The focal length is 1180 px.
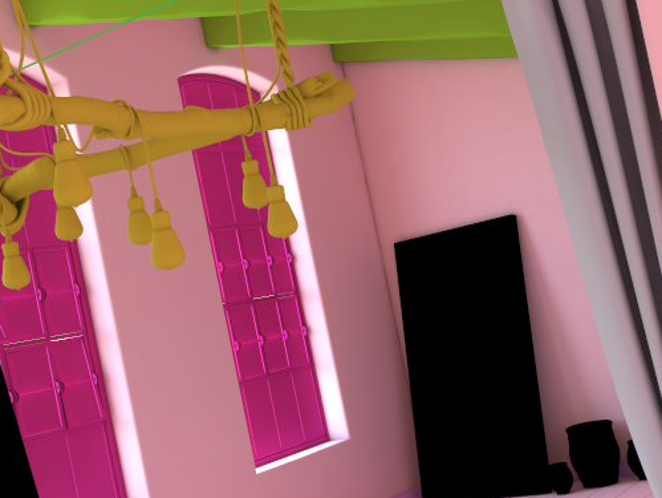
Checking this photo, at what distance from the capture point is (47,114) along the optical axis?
309 cm

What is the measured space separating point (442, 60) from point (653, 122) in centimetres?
695

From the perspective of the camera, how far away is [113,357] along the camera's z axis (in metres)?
7.51

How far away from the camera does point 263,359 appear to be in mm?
8977

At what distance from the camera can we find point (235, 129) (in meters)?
3.84

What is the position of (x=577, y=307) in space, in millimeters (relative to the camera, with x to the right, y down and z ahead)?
(1955, 464, 9317)

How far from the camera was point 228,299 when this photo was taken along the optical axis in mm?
8779

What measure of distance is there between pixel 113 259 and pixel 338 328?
2.50 m

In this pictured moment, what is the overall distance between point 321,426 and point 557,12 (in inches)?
263

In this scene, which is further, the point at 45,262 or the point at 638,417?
the point at 45,262

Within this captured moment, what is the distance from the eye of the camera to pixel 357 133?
10339 mm

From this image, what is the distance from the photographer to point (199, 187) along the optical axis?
28.8ft

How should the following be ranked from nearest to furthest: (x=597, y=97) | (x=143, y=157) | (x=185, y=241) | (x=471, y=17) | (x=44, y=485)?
1. (x=597, y=97)
2. (x=143, y=157)
3. (x=44, y=485)
4. (x=471, y=17)
5. (x=185, y=241)

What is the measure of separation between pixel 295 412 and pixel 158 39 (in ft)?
9.94

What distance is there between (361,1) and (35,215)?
8.83 ft

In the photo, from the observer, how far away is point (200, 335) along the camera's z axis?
8.13 m

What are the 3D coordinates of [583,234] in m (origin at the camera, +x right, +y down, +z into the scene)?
(0.65, -0.04, 3.03)

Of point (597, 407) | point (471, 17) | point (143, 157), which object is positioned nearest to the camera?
point (143, 157)

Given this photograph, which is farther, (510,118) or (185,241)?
(510,118)

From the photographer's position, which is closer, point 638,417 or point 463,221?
point 638,417

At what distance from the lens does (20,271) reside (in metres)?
4.31

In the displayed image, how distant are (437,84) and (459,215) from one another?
1.12 meters

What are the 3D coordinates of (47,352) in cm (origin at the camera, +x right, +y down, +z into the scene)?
(-175, 64, 725)
